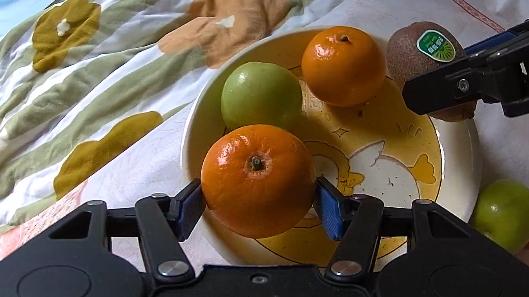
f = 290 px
(1) Which side of the frame, right or left, is free of the bowl at (461, 160)?
Solution: Left
(2) The bowl at (461, 160) should sit in the middle of the final image. Trimming is not allowed, only adding canvas: which side, right or left?
Solution: Right
